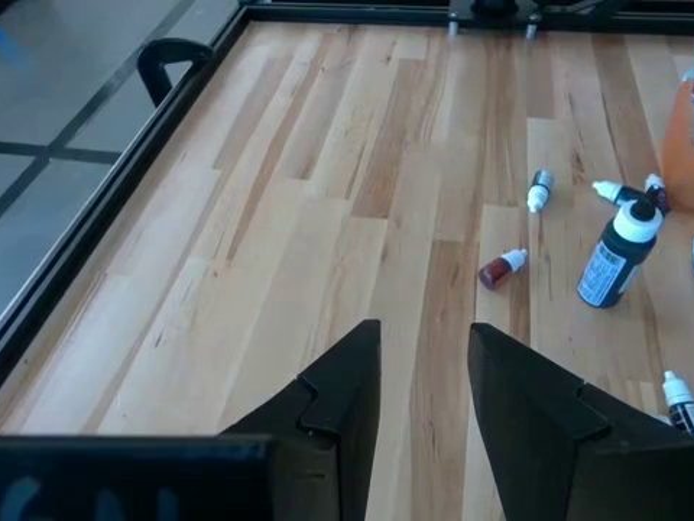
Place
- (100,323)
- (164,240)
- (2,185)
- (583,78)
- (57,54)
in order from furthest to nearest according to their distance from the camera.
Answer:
(57,54) > (2,185) > (583,78) > (164,240) > (100,323)

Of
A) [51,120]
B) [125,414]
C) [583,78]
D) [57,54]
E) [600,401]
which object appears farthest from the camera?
[57,54]

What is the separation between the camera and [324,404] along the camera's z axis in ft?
0.220

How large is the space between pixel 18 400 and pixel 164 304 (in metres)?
0.123

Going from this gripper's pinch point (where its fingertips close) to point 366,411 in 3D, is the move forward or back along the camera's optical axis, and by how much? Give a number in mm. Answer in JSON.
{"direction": "back", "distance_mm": 30}

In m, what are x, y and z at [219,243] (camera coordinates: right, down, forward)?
(-0.119, -0.015, 0.452)

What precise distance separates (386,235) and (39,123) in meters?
2.171

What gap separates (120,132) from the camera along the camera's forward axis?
1.960 meters

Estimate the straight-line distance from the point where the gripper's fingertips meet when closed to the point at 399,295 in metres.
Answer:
0.284

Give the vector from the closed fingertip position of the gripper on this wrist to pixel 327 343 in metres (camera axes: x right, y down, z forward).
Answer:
(-0.035, 0.045, 0.265)

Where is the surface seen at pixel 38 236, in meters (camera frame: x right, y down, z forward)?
(-1.021, -0.079, 1.647)

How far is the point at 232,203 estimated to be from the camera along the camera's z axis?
19.00 inches

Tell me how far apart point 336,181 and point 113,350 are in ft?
0.825

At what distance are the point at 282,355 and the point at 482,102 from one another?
37.5 centimetres

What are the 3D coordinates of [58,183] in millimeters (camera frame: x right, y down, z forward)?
(-1050, -283, 1809)

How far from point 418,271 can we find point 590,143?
249mm

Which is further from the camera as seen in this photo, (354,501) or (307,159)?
(307,159)

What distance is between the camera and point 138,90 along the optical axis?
2142 mm

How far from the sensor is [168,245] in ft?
1.502

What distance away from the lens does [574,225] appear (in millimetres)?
414

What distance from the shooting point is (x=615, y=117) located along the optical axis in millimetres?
499

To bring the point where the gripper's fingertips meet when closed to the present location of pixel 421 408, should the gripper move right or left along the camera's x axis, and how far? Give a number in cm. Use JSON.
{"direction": "right", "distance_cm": 3.3}

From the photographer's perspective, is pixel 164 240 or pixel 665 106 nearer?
pixel 164 240

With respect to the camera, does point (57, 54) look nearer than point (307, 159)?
No

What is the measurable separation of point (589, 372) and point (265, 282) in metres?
0.272

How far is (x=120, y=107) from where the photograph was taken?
207.4 centimetres

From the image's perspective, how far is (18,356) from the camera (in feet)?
1.310
